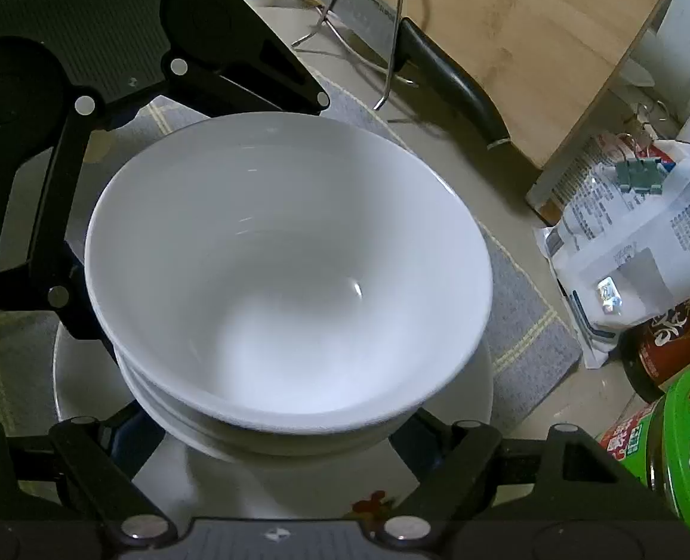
Say whether the spot at pixel (x=526, y=476) sits closer to the lens than the spot at pixel (x=332, y=311) does. (yes/no) yes
quick q: the spot at pixel (x=468, y=163) under 0.3 m from the cam? (yes/no) no
Tell me how far into the scene the spot at pixel (x=359, y=182) sits, measured from the camera. 0.144 m
how far is it the spot at pixel (x=526, y=476) to the spot at pixel (x=332, y=311) 0.083 m
What distance is the spot at pixel (x=25, y=116) from the camera at? 0.105 m
Which would the camera see as farther away: the spot at pixel (x=366, y=372) or the spot at pixel (x=111, y=250)? the spot at pixel (x=366, y=372)
Please compute the straight-line distance between the spot at pixel (x=366, y=372) and the spot at pixel (x=359, y=182). 0.060 m
